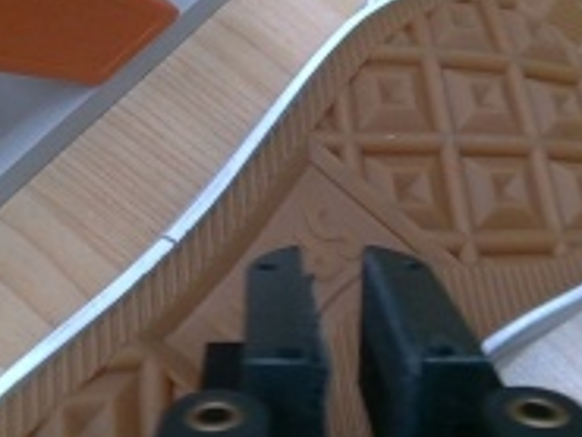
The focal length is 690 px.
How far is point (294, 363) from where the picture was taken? Roughly 75 millimeters.
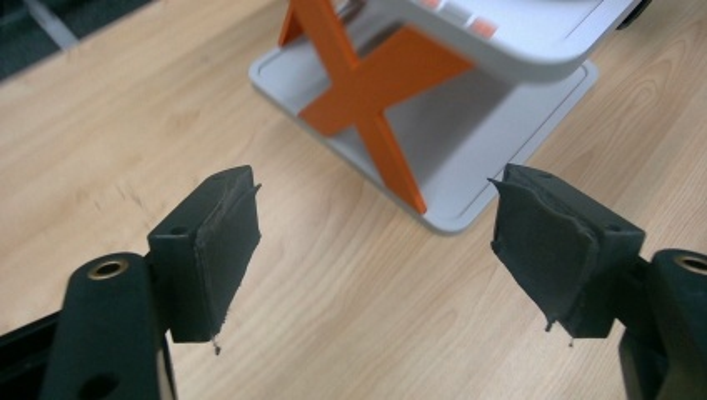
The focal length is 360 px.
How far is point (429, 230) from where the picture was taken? Roughly 286 millimeters.
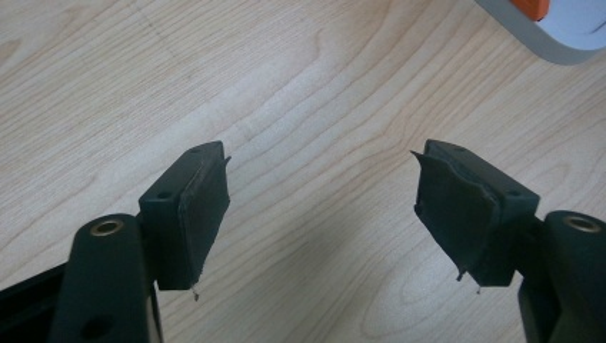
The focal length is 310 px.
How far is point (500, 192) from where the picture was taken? Roughly 72 millimeters.
